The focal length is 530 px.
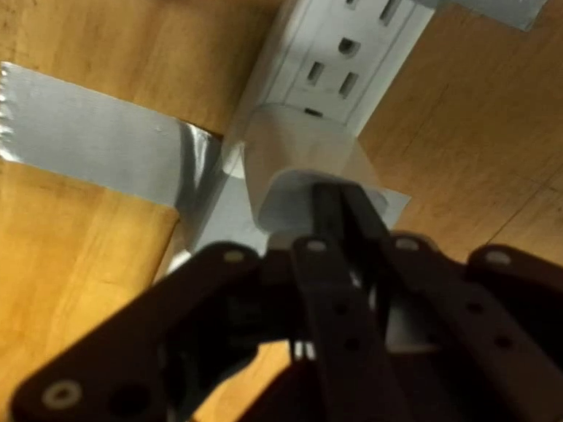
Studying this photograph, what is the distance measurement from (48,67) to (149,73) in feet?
0.13

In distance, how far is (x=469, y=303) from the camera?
0.10m

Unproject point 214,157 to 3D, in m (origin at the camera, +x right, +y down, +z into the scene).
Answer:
(-0.030, -0.024, 0.239)

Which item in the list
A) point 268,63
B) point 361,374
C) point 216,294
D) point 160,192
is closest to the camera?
point 361,374

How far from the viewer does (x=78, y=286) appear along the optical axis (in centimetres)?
29.1

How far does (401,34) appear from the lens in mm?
181

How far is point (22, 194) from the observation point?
0.25 m

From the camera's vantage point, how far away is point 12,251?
0.898 feet

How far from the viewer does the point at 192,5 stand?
19.9cm

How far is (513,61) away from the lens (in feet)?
0.73

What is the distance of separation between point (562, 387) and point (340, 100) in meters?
0.14

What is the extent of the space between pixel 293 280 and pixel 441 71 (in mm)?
142

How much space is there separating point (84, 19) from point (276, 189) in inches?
4.18

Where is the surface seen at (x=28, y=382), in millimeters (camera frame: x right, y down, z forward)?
(-40, 27, 82)

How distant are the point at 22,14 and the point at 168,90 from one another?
0.201 ft

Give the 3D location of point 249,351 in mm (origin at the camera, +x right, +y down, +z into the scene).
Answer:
(-8, 33, 125)

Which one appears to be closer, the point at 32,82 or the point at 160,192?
the point at 32,82

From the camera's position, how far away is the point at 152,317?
0.10 meters

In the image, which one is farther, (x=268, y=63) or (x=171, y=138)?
(x=171, y=138)

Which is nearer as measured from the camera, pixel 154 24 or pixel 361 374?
pixel 361 374

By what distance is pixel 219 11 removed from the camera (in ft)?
0.66

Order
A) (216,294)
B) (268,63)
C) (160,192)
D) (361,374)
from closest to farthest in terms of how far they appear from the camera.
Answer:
(361,374), (216,294), (268,63), (160,192)

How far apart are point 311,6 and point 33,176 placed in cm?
15.2
